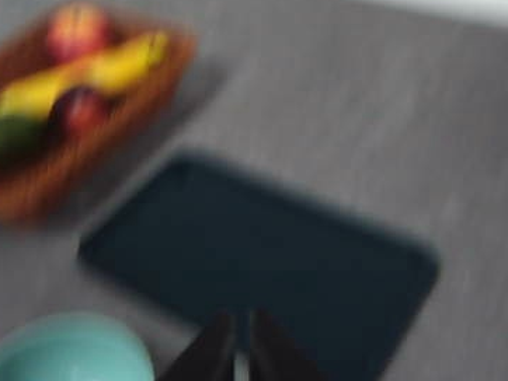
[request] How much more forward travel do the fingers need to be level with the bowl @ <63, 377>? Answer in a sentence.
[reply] For the fingertips to be even with the bowl @ <63, 377>, the arm must advance 25.5 centimetres.
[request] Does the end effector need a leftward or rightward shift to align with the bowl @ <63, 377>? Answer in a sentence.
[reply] To grasp the bowl @ <63, 377>, the jaws have to slide left.
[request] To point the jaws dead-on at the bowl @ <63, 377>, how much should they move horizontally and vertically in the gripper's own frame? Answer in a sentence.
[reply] The sideways and vertical offset from the gripper's axis to the bowl @ <63, 377> is 12.1 centimetres to the left and 21.5 centimetres down.
